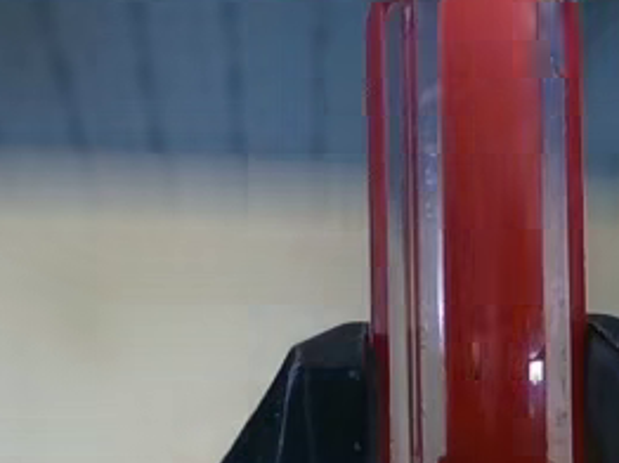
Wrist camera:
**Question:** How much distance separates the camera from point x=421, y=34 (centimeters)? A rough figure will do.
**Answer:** 10

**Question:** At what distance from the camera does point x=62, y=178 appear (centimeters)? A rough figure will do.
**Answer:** 32

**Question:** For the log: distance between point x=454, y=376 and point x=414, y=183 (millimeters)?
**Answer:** 21

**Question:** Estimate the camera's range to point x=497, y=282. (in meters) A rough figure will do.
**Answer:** 0.09

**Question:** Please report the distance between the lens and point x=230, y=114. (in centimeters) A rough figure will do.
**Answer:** 33

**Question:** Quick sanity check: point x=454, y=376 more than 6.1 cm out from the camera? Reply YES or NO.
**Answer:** YES

